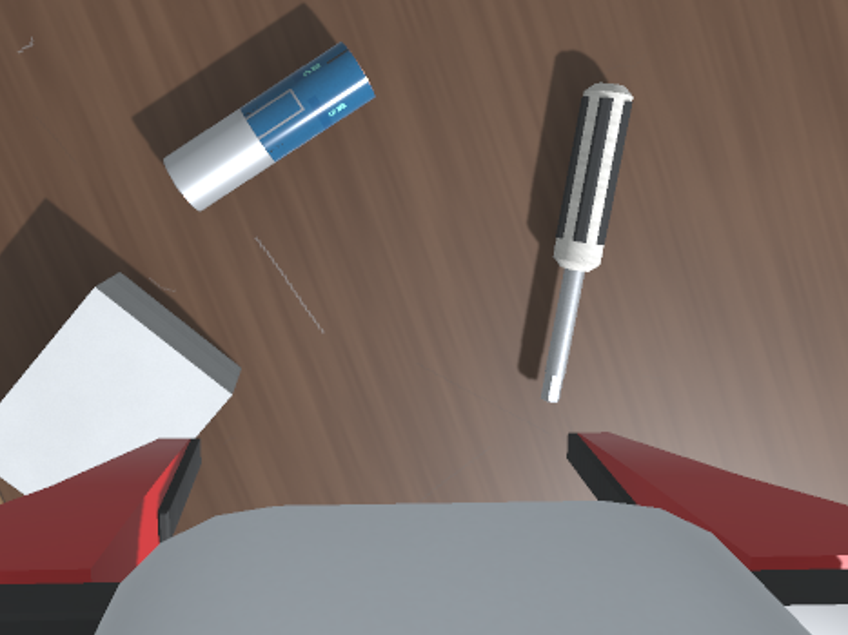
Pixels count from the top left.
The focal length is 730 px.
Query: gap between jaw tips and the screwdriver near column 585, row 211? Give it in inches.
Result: about 5.5 in
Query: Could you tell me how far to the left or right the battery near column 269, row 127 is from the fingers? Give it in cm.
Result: left by 2.9 cm
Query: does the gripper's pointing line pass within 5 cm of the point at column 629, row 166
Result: no
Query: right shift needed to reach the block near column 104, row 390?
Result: no
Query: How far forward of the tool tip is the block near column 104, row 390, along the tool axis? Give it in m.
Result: about 0.097 m
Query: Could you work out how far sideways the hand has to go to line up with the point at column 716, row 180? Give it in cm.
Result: right by 12.8 cm
